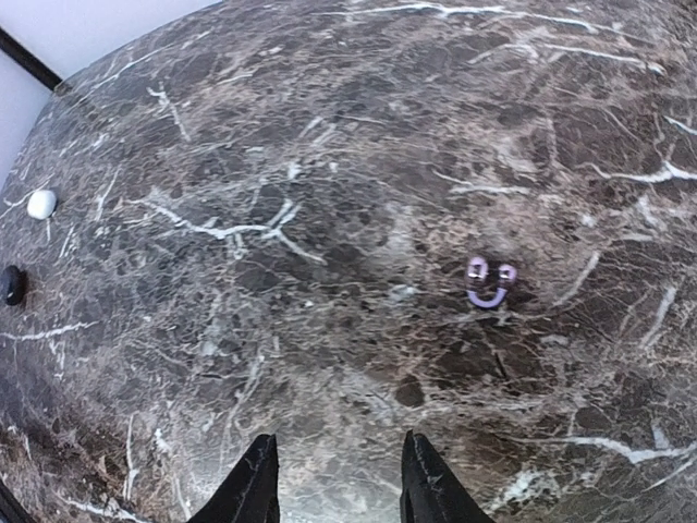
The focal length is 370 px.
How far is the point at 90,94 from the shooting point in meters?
0.482

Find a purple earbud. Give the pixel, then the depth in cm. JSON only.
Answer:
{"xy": [489, 281], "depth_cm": 18.9}

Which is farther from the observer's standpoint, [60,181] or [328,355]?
[60,181]

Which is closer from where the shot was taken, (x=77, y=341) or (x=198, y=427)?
(x=198, y=427)

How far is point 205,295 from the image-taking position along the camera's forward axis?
25.1 centimetres

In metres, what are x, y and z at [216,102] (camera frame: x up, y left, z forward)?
(0.156, 0.119, 0.329)

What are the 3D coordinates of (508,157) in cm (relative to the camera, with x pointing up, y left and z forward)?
(6.6, -10.6, 21.1)

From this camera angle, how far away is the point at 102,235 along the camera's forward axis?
0.322 meters

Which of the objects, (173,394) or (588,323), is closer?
(588,323)

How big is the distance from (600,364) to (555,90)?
18.5cm

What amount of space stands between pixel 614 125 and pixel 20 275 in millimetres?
630

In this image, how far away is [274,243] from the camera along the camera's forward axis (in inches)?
9.67

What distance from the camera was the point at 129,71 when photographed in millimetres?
451

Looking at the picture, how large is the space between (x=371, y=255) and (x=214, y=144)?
0.604 ft

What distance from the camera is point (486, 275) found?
19.0 centimetres

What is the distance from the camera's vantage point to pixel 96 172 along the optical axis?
372 millimetres

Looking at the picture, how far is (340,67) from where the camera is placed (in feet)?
0.944

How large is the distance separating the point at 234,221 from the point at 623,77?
0.316 m
